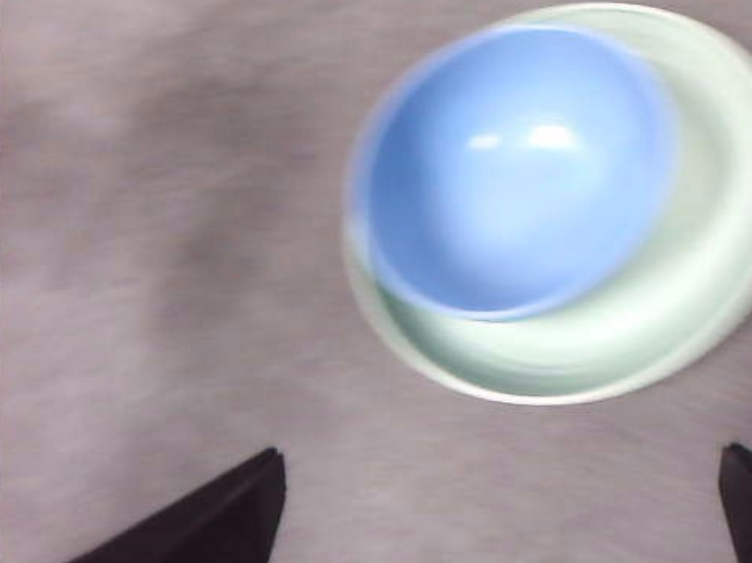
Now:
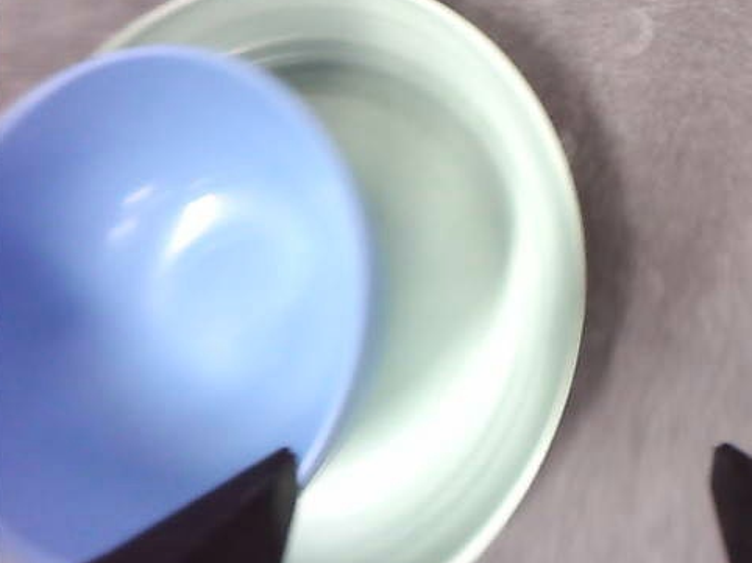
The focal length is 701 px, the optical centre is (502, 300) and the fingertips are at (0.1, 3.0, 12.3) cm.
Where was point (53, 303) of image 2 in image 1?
[417, 173]
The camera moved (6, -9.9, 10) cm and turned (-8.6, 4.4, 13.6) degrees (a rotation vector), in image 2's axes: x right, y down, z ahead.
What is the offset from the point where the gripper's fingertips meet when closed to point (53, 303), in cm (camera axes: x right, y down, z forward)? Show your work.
Same point in image 1: (417, 173)
Lens distortion: small
With the camera's turn undone = (417, 173) rotated by (8.6, -4.4, -13.6) degrees = (316, 91)
Shift in x = 316 - 53 = 263 px
Pixels from centre = 316 - 502 = -186 px
Depth = (focal length * move right - pixels from centre * move ahead) / shift = (701 * 6 - (-186) * 10) / 263 = (4206 - (-1860)) / 263 = 6066 / 263 = 23.1 cm
Right of the camera ~ -14.6 cm
Down from the camera ~ 0.1 cm
From the fingertips = (right, down, depth) - fingertips = (-14.6, 0.1, 23.1) - (0.1, 3.0, 12.3) = (-14.7, -2.9, 10.8) cm
Between the fingers? no
